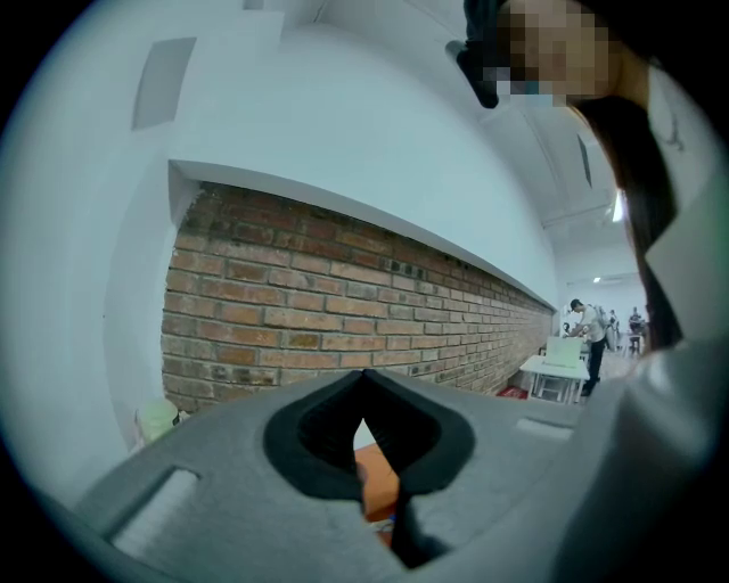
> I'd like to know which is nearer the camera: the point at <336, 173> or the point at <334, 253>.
The point at <336, 173>.
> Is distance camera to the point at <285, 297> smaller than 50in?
yes
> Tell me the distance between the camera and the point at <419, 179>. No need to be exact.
22in or so.
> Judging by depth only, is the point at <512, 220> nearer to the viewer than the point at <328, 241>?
no
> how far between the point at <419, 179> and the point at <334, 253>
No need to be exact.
Roughly 17in in a straight line.
